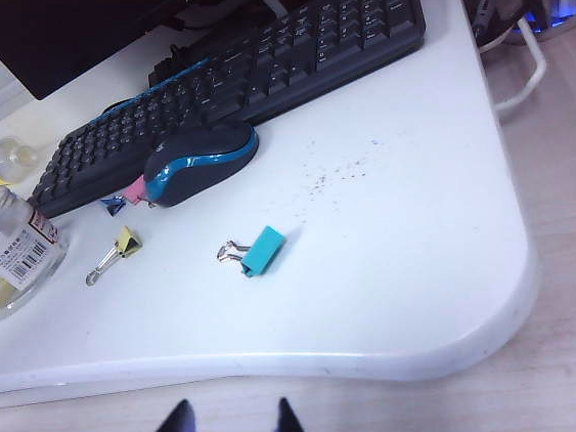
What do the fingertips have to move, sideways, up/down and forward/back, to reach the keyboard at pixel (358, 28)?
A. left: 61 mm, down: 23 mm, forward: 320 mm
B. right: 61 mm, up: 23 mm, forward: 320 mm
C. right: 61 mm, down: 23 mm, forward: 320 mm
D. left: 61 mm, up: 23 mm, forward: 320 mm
B. right: 61 mm, up: 23 mm, forward: 320 mm
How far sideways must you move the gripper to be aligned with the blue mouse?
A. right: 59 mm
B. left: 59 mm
B. left: 59 mm
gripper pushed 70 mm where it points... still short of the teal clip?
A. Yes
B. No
A. Yes
